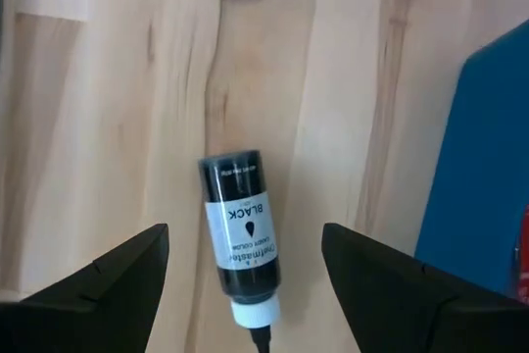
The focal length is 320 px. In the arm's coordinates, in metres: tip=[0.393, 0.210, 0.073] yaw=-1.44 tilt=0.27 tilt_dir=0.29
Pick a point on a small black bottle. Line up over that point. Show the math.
Small black bottle: pixel (243, 235)
Going straight down, the gripper lands at: (243, 207)
Gap right in the picture ≈ 0.000 m
Gap up in the picture ≈ -0.014 m
Picture right, in the arm's axes = (cos(yaw), sin(yaw)) = (cos(-1.44), sin(-1.44)) = (0.130, -0.991)
Picture up, in the arm's axes = (-sin(yaw), cos(yaw)) = (0.991, 0.130)
Move = gap right × picture right + gap up × picture up = 0.000 × (0.130, -0.991) + (-0.014) × (0.991, 0.130) = (-0.014, -0.002) m
Target = tip + move = (0.393, 0.210) + (-0.014, -0.002) = (0.379, 0.208) m
Distance to move = √((-0.014)² + (-0.002)²) = 0.014 m
Lined up already (within 0.02 m)? 0.014 < 0.02, so yes
